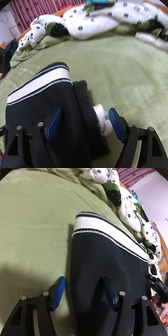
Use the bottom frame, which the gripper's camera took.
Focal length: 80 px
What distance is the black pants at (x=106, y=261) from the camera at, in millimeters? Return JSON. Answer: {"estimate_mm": 130}
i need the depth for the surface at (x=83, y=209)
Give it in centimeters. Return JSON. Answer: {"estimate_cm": 24}
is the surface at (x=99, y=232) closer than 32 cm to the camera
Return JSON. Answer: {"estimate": true}
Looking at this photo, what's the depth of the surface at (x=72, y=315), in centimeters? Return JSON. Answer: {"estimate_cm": 9}
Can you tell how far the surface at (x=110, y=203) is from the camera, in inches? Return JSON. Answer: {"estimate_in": 18}
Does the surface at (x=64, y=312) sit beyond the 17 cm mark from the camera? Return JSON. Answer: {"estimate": false}
